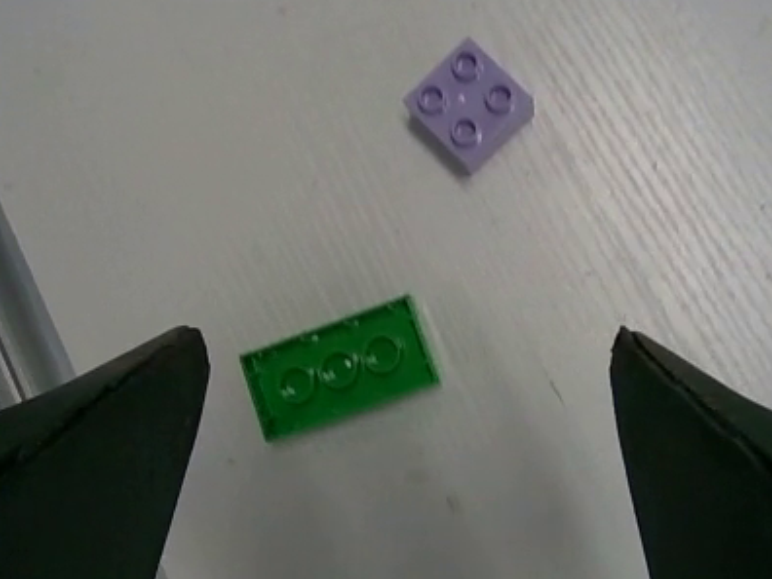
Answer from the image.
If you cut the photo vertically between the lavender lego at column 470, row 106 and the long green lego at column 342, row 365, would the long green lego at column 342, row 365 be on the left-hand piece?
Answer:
yes
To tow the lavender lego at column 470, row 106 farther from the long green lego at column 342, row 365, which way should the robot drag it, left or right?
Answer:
right
